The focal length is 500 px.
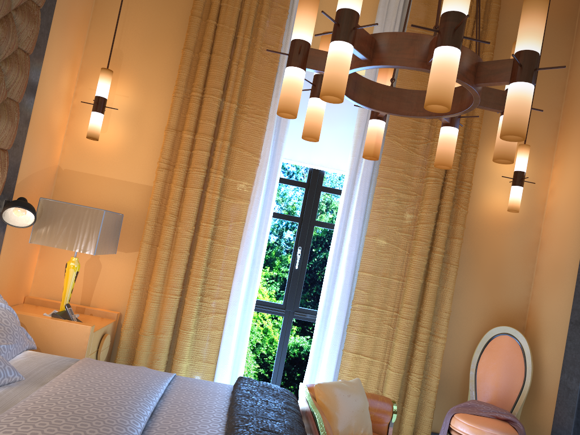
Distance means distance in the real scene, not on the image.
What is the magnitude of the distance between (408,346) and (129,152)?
2.62m

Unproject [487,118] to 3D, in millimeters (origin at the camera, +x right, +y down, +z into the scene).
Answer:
(1634, -903, 4146)

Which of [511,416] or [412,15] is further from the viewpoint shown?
[412,15]

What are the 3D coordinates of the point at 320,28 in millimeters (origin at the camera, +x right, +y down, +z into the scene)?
(250, -1622, 4073)

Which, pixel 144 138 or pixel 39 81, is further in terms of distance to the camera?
pixel 144 138

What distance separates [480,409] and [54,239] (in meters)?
3.16

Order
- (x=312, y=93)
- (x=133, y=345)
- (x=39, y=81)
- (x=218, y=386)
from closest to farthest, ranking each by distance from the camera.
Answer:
(x=312, y=93) < (x=218, y=386) < (x=39, y=81) < (x=133, y=345)

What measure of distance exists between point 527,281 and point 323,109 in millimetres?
2647

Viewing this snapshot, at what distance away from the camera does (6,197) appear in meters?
3.09

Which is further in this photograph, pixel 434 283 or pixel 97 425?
pixel 434 283

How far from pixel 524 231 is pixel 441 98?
9.61 feet

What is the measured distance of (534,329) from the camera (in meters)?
3.98

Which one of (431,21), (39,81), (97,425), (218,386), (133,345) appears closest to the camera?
(97,425)

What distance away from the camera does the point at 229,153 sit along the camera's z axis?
384 centimetres

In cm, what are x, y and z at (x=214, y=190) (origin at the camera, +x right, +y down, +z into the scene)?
(-56, -28, 376)

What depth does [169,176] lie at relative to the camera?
3.80m

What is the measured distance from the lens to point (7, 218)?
121 inches

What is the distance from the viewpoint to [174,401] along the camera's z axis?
2485mm

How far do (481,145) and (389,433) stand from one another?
240 centimetres

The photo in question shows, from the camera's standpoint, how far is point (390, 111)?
2.44 metres

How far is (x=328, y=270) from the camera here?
393cm

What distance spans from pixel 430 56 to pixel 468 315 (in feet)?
9.14

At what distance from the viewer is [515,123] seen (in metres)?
1.79
